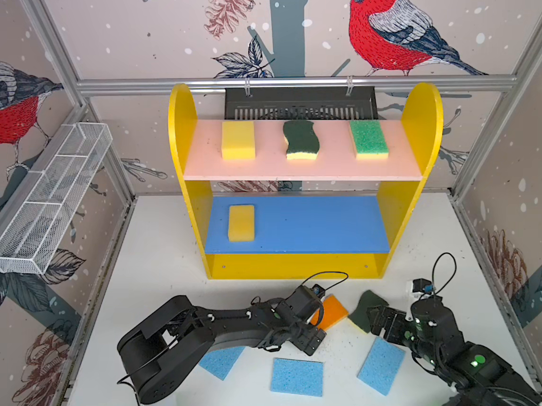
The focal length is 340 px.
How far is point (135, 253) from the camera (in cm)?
107.6
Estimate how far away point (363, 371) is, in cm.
83.2
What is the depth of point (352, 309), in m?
0.941
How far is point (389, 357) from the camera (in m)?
0.851
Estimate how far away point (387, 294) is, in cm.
97.0
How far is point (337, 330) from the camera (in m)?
0.912
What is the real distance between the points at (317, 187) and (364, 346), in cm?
59.4
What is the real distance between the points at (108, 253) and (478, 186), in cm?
126.5
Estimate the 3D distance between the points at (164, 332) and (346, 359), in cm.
51.3
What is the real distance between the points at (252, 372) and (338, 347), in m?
0.227
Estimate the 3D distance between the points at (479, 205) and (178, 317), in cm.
105.9
